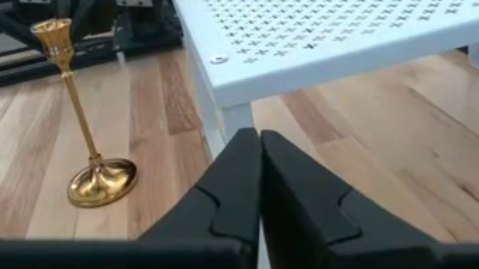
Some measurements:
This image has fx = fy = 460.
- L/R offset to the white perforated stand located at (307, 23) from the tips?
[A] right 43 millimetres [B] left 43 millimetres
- [A]
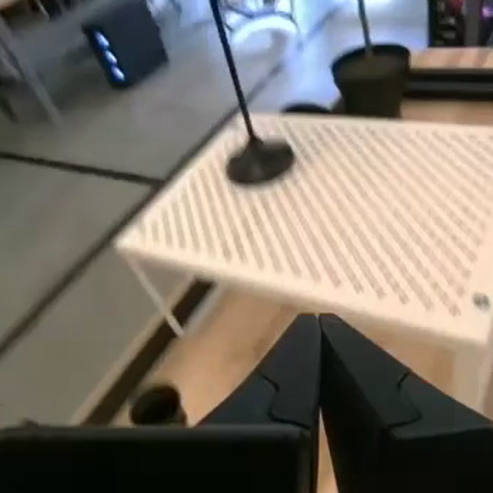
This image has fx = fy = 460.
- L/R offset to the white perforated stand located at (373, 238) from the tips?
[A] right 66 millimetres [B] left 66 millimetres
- [A]
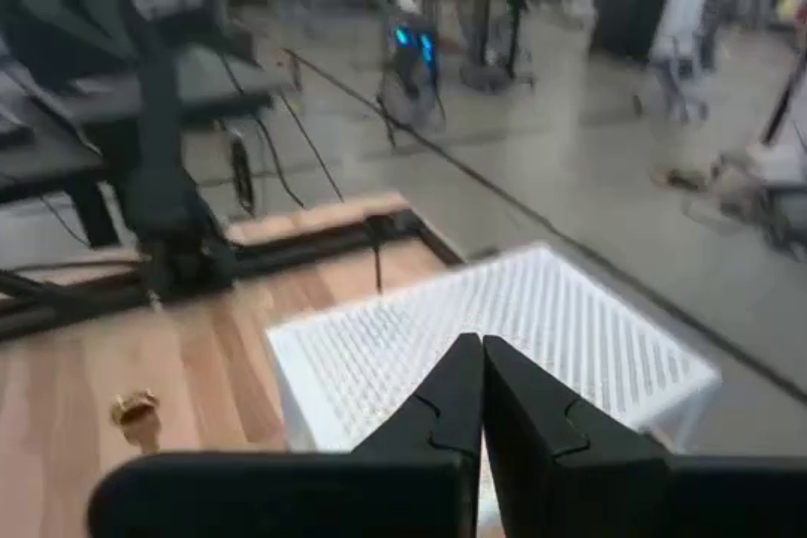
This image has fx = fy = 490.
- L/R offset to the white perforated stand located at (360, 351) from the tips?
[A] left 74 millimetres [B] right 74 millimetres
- [A]
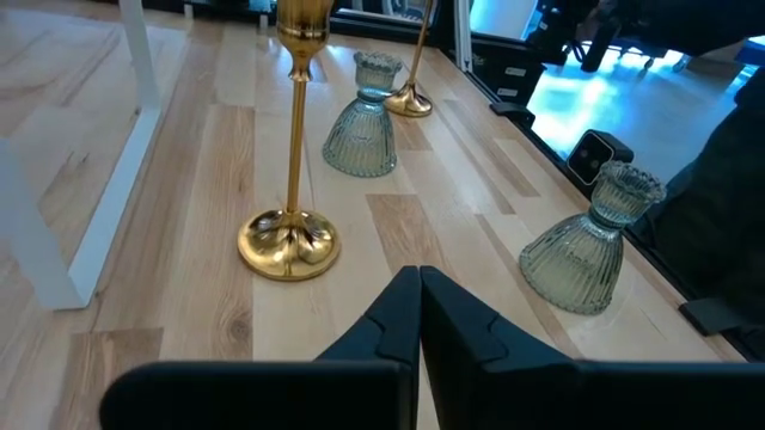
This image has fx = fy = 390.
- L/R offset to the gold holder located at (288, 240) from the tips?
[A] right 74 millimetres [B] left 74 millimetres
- [B]
